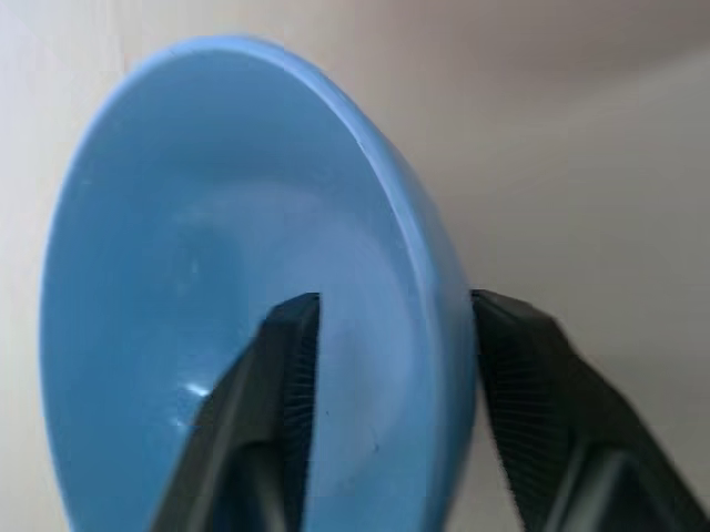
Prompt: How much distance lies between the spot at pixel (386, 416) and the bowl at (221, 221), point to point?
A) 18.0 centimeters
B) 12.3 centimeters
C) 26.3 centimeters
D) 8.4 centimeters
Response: D

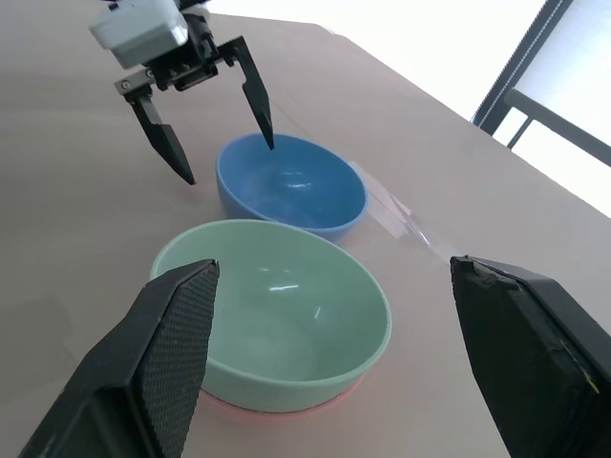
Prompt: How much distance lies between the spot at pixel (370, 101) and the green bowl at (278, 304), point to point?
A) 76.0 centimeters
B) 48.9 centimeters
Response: B

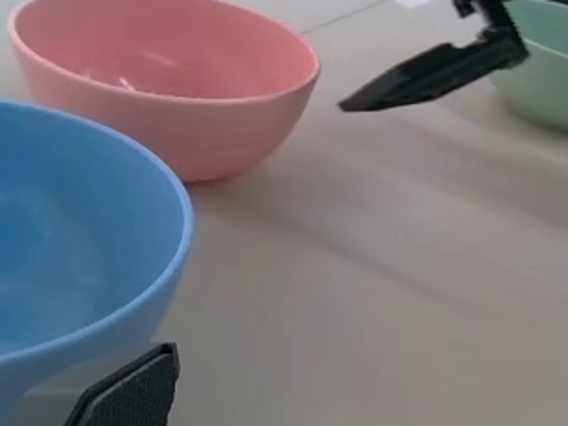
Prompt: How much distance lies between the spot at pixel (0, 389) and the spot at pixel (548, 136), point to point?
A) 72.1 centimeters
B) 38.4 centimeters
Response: B

